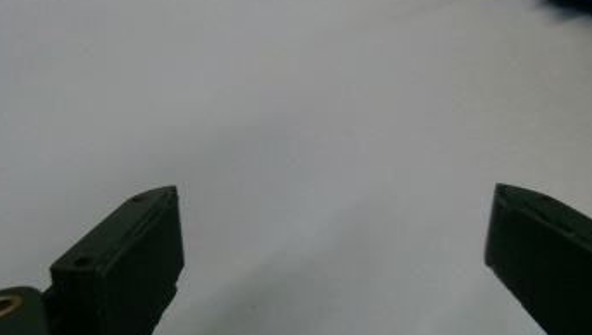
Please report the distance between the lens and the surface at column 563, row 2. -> 30.5 cm
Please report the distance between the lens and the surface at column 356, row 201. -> 16.4 cm
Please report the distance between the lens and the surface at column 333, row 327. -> 12.9 cm
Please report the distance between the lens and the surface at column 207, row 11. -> 24.9 cm
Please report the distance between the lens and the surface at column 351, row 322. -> 13.1 cm
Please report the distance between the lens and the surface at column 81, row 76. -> 19.9 cm
